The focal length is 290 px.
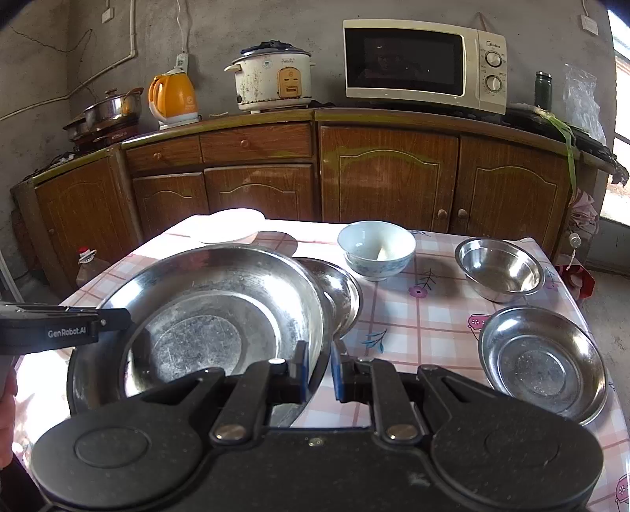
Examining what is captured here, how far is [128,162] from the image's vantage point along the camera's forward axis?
904mm

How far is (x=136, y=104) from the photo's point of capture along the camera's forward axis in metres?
0.961

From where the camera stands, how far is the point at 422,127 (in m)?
0.635

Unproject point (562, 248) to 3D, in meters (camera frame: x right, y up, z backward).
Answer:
(0.781, 0.091, -0.684)

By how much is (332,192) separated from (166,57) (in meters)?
1.246

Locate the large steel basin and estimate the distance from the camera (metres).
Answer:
(221,315), 0.203 metres

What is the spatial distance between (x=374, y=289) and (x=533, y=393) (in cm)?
29.0

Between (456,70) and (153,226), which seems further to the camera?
(153,226)

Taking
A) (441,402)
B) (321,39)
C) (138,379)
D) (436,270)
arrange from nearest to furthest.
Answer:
1. (441,402)
2. (138,379)
3. (436,270)
4. (321,39)

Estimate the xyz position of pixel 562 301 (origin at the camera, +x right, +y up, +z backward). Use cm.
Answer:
(43.2, -4.3, -37.8)

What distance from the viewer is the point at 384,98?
26.63 inches

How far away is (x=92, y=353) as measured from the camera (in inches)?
6.06

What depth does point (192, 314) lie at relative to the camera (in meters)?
0.205

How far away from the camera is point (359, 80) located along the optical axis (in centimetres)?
66.8

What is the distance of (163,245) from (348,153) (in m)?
0.521

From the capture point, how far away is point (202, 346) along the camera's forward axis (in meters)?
0.187

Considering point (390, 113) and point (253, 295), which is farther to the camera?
point (390, 113)

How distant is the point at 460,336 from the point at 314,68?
1162mm
